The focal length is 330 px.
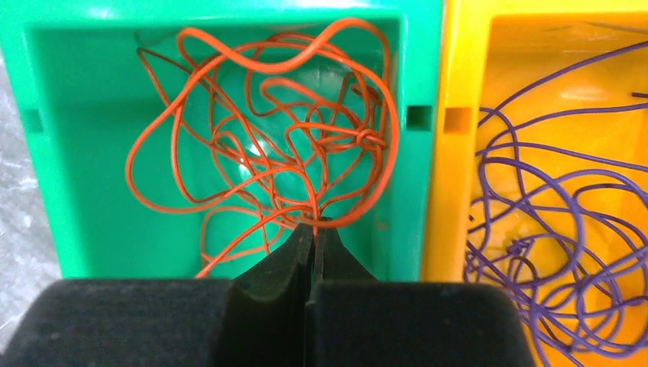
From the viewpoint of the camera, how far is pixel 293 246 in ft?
0.341

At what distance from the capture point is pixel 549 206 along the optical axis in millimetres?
164

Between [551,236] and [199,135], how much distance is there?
0.185m

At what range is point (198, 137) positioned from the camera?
0.167m

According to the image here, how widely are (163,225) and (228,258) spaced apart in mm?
47

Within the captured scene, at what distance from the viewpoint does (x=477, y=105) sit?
0.277 feet

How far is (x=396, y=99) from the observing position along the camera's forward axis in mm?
88

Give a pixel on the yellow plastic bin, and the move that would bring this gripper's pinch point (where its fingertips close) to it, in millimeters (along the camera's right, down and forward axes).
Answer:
(451, 199), offset (39, -14, -58)

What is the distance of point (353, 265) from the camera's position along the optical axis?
8.9 centimetres

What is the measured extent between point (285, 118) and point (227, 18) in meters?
0.081

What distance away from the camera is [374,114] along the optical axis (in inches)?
6.04

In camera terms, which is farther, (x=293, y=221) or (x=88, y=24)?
(x=293, y=221)

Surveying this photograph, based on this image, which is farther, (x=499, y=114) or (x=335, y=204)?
(x=335, y=204)

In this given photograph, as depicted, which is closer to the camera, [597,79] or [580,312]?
[597,79]

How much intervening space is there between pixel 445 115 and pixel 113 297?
7.9 centimetres

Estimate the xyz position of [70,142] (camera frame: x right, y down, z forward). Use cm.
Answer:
(-8.2, -1.2, 10.4)

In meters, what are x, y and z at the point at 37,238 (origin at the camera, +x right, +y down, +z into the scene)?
(-0.182, 0.035, 0.205)

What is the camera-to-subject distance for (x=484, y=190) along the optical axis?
163 millimetres
